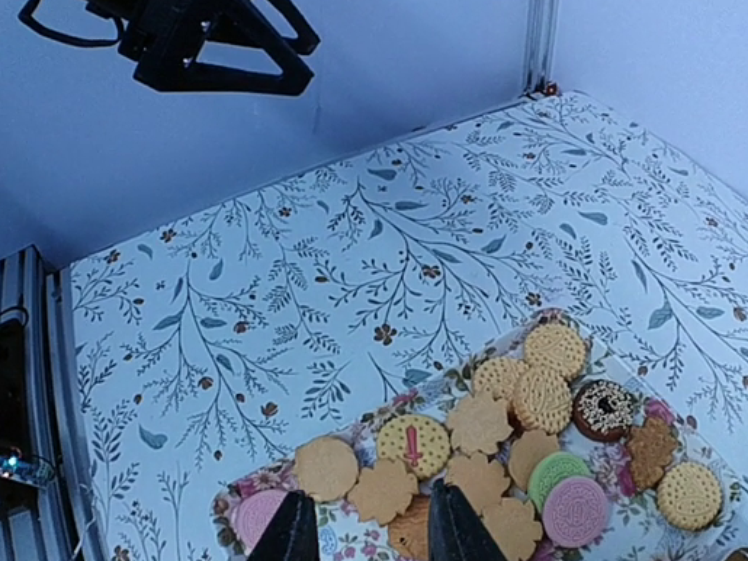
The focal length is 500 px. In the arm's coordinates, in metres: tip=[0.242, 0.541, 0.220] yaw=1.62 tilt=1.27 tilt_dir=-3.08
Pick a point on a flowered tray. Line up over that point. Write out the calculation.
Flowered tray: at (641, 558)
Where the gripper would land: below the image
Gap right in the image ≈ 0.151 m
Gap up in the image ≈ 0.009 m
Image right, in the arm's axes = (cos(yaw), sin(yaw)) = (cos(1.62), sin(1.62)) = (-0.049, 0.999)
Image up, in the arm's axes = (-sin(yaw), cos(yaw)) = (-0.999, -0.049)
Move = gap right × image right + gap up × image up = 0.151 × (-0.049, 0.999) + 0.009 × (-0.999, -0.049) = (-0.016, 0.150) m
Goal = tip + move = (0.242, 0.541) + (-0.016, 0.150) = (0.226, 0.691) m
Distance to move = √((-0.016)² + 0.150²) = 0.151 m
Lined up to begin with (within 0.02 m)? 0.151 ≥ 0.02, so no
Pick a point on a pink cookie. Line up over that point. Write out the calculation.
Pink cookie: at (575, 515)
Where the gripper would land: below the image
Gap right in the image ≈ 0.107 m
Gap up in the image ≈ 0.042 m
Image right, in the arm's axes = (cos(yaw), sin(yaw)) = (cos(1.62), sin(1.62)) = (-0.049, 0.999)
Image up, in the arm's axes = (-sin(yaw), cos(yaw)) = (-0.999, -0.049)
Move = gap right × image right + gap up × image up = 0.107 × (-0.049, 0.999) + 0.042 × (-0.999, -0.049) = (-0.047, 0.105) m
Goal = tip + move = (0.242, 0.541) + (-0.047, 0.105) = (0.195, 0.646) m
Distance to move = √((-0.047)² + 0.105²) = 0.115 m
Lined up to begin with (within 0.02 m)? 0.115 ≥ 0.02, so no
